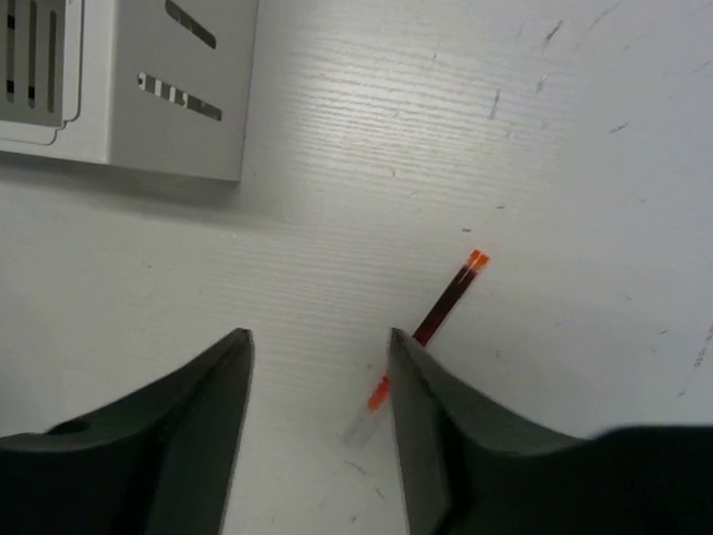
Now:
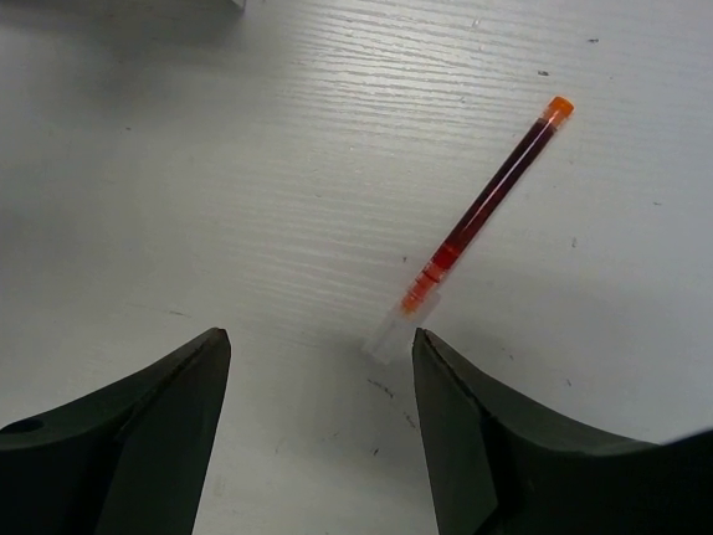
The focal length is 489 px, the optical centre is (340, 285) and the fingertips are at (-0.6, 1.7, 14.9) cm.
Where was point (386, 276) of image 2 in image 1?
[356, 379]
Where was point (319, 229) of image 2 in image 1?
[301, 343]
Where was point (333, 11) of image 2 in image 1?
[307, 183]
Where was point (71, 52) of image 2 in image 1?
[107, 211]
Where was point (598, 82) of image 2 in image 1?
[507, 236]
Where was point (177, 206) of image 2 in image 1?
[189, 327]
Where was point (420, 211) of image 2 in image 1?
[378, 330]
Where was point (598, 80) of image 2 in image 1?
[507, 234]
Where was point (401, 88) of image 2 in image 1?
[360, 239]
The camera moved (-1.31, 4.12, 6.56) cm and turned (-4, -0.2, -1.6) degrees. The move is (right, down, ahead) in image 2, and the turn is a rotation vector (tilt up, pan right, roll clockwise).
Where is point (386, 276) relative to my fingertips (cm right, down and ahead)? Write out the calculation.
Match in image 1: (356, 379)
Lens distortion: small
Without the rotation = (356, 379) rotated by (4, 0.2, 1.6) degrees = (355, 344)
Shift in y = 344 - 276 = 68 px
Pixels from centre = 344 - 285 = 59 px
Depth = (focal length * move down - pixels from centre * move ahead) / shift = (489 * 4.12 - 59 * 6.56) / 68 = (2014.68 - 387.04) / 68 = 1627.64 / 68 = 23.9 cm
Right of the camera = (x - centre x) * depth / focal length = (386 - 340) * 23.9 / 489 = 2.2 cm
Down from the camera = (y - centre y) * depth / focal length = (276 - 285) * 23.9 / 489 = -0.4 cm
From the fingertips = (right, down, depth) - fingertips = (2.2, -0.4, 23.9) - (-0.6, 1.7, 14.9) = (2.8, -2.1, 9.0) cm
Is that point where the fingertips would close? no
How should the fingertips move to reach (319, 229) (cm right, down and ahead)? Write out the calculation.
Match in image 1: (301, 343)
Lens distortion: small
Without the rotation = (301, 343) rotated by (4, 0.2, 1.6) degrees = (302, 308)
Shift in y = 308 - 229 = 79 px
Pixels from centre = 308 - 285 = 23 px
Depth = (focal length * move down - pixels from centre * move ahead) / shift = (489 * 4.12 - 23 * 6.56) / 79 = (2014.68 - 150.88) / 79 = 1863.8 / 79 = 23.6 cm
Right of the camera = (x - centre x) * depth / focal length = (319 - 340) * 23.6 / 489 = -1.0 cm
Down from the camera = (y - centre y) * depth / focal length = (229 - 285) * 23.6 / 489 = -2.7 cm
From the fingertips = (right, down, depth) - fingertips = (-1.0, -2.7, 23.6) - (-0.6, 1.7, 14.9) = (-0.4, -4.4, 8.7) cm
Is that point where the fingertips would close? no
